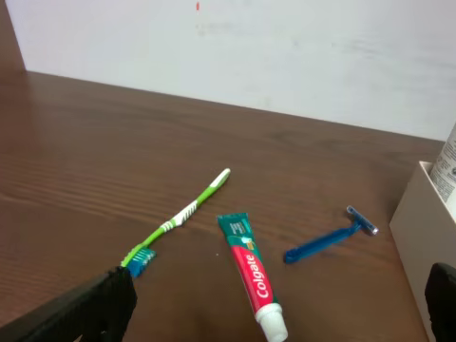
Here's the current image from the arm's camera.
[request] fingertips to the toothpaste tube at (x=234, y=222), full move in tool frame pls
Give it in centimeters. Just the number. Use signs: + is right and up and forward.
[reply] [-4.0, -11.8, 19.6]
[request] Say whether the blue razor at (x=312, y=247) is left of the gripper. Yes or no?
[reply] No.
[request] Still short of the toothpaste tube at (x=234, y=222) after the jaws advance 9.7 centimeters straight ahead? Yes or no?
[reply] Yes.
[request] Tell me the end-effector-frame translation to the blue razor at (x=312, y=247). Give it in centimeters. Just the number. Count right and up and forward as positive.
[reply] [4.1, -13.6, 17.9]
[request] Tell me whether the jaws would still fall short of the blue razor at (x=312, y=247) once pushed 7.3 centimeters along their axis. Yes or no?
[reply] Yes.
